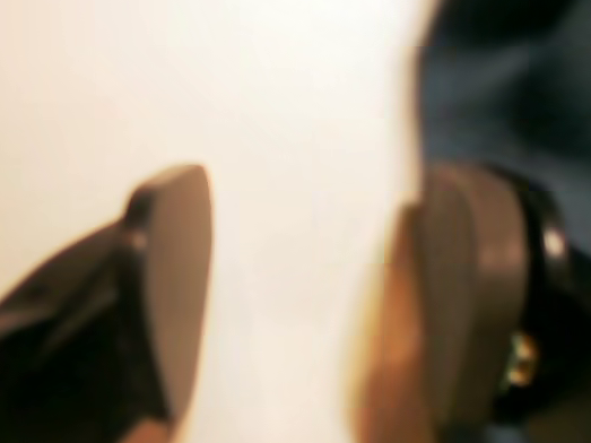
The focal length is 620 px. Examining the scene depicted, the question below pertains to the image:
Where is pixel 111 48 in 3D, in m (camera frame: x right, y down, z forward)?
(-0.035, -0.033, 0.119)

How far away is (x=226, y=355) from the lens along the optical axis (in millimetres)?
121

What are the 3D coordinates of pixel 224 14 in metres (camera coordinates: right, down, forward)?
(-0.013, -0.039, 0.120)

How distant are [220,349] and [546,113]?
8.1 centimetres

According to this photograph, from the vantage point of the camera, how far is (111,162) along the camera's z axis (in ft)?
0.393

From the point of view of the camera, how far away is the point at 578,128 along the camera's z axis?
0.123 metres

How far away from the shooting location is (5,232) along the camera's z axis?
120 mm

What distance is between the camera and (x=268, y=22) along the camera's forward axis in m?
0.120

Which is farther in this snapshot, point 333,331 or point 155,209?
point 333,331

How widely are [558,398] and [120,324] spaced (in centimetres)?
6.1

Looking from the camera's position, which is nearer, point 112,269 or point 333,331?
point 112,269

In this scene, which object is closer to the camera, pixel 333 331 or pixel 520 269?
pixel 520 269

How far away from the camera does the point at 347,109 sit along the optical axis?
0.395 feet

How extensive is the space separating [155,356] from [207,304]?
0.102 ft

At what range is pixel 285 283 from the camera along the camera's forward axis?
12.1 centimetres

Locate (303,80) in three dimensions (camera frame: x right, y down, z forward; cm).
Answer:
(0.2, -2.7, 12.0)

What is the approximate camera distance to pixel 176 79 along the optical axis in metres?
0.120

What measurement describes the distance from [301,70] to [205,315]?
0.051 metres

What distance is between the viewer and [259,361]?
0.121 meters

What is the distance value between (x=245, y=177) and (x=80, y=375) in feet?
0.174

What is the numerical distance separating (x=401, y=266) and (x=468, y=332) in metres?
0.038
